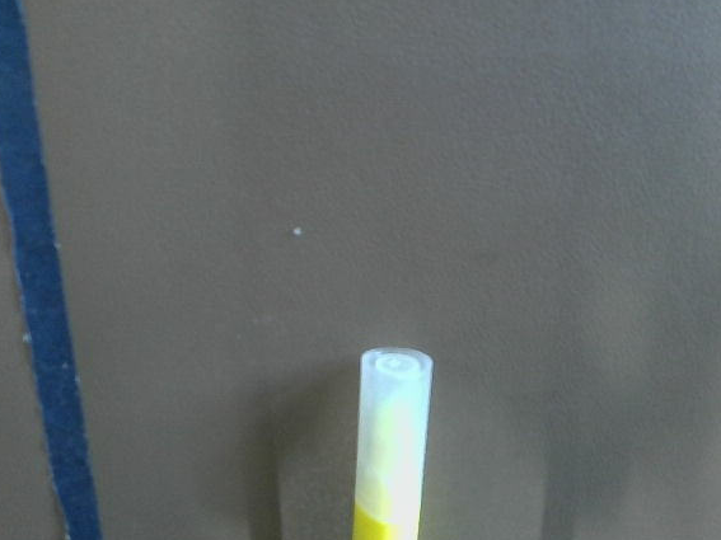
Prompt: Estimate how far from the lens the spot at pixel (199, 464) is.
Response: 0.145 m.

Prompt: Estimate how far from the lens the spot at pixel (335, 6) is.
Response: 0.118 m.

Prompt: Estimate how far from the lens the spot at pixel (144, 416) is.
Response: 0.141 m.

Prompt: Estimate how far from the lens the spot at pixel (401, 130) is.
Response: 0.125 m.

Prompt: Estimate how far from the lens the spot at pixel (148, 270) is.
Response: 0.132 m.

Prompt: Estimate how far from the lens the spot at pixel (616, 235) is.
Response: 0.131 m.

